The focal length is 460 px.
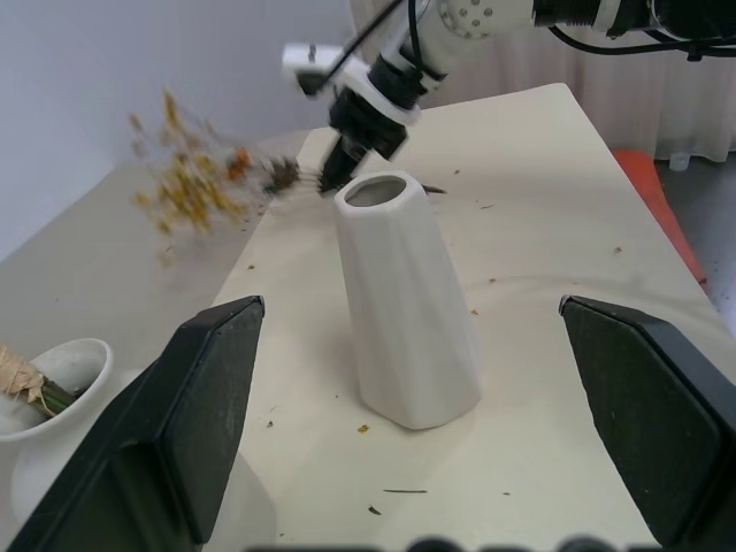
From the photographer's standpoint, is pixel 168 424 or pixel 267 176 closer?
pixel 168 424

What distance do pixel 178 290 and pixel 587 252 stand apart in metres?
0.38

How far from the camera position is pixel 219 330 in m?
0.08

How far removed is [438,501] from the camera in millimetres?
240

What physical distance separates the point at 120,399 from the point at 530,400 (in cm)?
25.5

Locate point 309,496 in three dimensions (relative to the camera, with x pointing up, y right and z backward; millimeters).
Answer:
(-124, -34, -257)

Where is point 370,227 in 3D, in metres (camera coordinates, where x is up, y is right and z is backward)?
(0.023, 0.001, -0.203)

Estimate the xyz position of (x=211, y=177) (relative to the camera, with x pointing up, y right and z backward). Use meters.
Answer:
(0.106, -0.165, -0.472)

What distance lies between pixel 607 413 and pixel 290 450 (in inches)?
9.22

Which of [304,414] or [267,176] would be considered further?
[267,176]

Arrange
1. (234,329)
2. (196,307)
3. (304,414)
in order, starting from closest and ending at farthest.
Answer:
(234,329) → (304,414) → (196,307)

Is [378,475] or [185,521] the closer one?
[185,521]

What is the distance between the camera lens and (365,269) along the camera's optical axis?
0.709 feet

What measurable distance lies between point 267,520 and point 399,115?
0.32 metres

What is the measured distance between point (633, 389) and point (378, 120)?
0.36 m

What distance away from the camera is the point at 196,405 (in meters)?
0.07

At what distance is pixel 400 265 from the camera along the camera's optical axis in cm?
21.1

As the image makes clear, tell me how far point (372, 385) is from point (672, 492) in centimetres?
20.2

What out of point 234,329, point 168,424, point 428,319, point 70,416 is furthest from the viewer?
point 428,319

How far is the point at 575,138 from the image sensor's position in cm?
52.4

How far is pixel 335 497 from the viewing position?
25.4 centimetres

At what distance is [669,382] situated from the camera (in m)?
0.07

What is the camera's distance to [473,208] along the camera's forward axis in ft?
1.47
